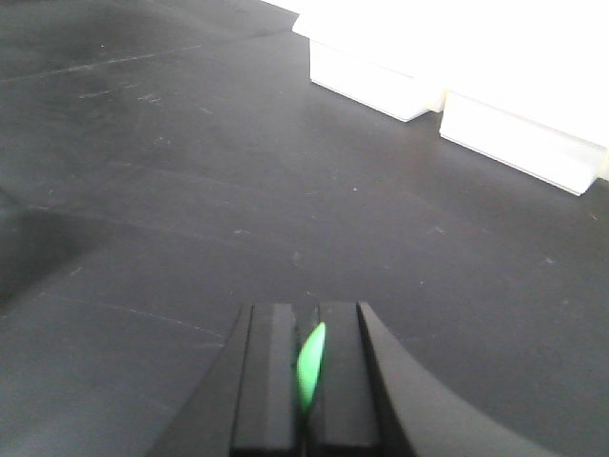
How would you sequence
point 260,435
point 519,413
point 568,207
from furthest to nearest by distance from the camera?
point 568,207 > point 519,413 > point 260,435

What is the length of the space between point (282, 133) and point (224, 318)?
212mm

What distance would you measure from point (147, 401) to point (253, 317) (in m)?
0.12

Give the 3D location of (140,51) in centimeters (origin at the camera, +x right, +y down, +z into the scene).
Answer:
(-18.5, -18.3, 53.6)

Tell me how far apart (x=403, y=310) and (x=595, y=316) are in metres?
0.11

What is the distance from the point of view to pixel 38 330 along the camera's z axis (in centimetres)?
21.8

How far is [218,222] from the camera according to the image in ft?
0.98

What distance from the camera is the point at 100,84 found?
454 millimetres

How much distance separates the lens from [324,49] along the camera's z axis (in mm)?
470

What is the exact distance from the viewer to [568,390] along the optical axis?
8.76 inches

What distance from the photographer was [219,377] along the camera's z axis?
84mm

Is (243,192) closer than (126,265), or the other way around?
(126,265)

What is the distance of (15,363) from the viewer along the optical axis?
0.20 m

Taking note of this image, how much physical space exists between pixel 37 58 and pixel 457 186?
435 mm

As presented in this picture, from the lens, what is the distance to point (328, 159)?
1.248 feet

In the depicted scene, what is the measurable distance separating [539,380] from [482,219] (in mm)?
131

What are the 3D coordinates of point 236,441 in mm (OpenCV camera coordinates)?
(-10, 33, 68)

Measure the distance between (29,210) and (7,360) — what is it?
4.45 inches

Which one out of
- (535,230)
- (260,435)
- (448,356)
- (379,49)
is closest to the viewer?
(260,435)

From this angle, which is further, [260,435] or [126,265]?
[126,265]

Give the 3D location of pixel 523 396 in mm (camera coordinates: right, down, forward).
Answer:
(101, 84, 217)

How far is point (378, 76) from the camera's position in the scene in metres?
0.44

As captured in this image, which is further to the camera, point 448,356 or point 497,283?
point 497,283
